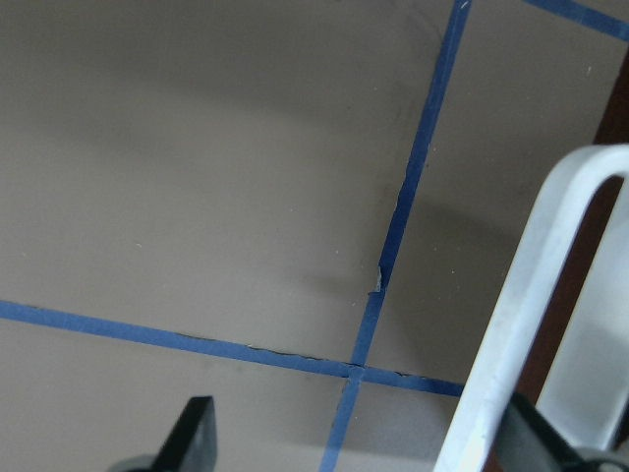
Query: Distance of the handle seen at [531, 295] from the gripper fingertips?
A) 312mm
B) 71mm
C) 34mm
D) 149mm
Result: B
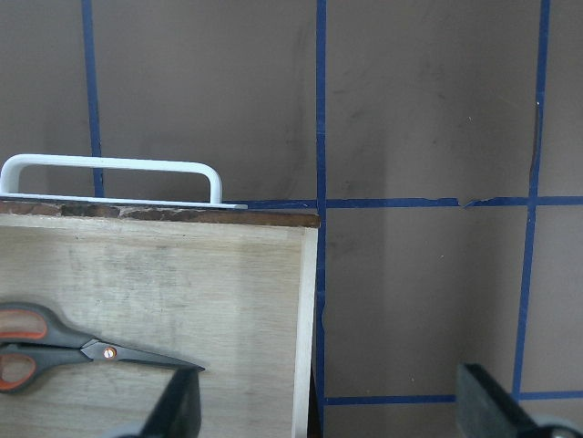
Query: Distance of the blades seen at [136, 355] from the gripper fingertips?
A) 520mm
B) 251mm
Result: B
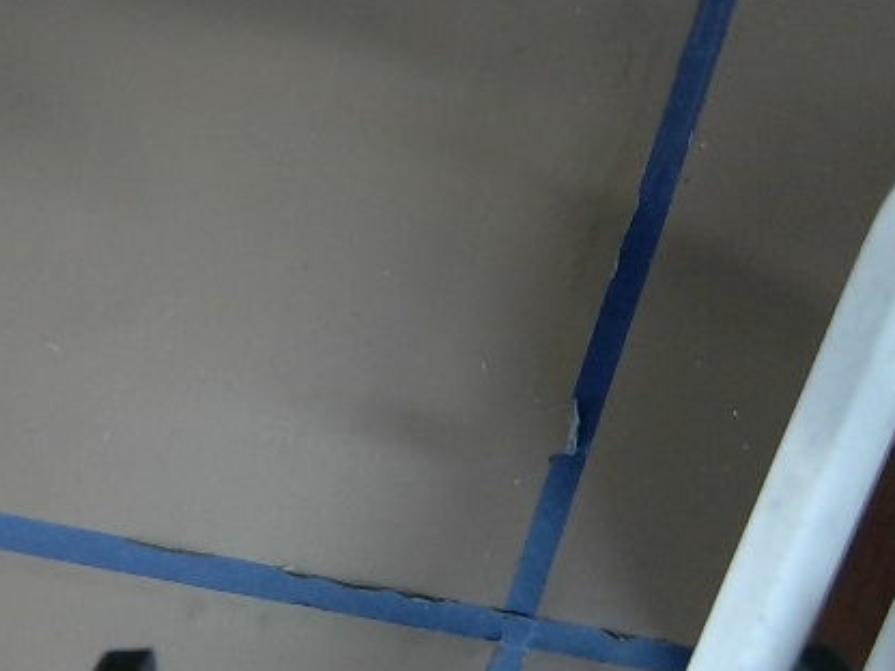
Query: Distance of the handle seen at [861, 405] from the gripper fingertips?
A) 20mm
B) 74mm
C) 39mm
D) 142mm
Result: B
